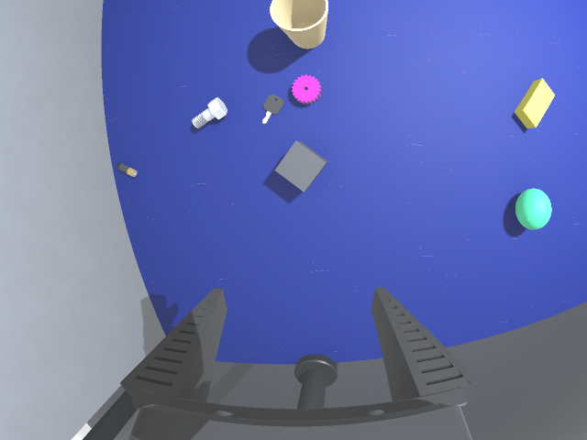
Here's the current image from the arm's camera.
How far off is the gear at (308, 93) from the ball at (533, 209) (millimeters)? Approx. 394 millimeters.
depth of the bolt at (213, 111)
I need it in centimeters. Approx. 38.6 centimeters.
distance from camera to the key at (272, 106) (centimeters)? Approx. 39.6 centimeters.
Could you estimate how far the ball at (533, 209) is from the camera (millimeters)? Approx. 302 millimeters.
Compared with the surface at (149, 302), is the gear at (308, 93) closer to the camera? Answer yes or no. Yes.
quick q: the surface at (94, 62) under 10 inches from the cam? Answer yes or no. No.
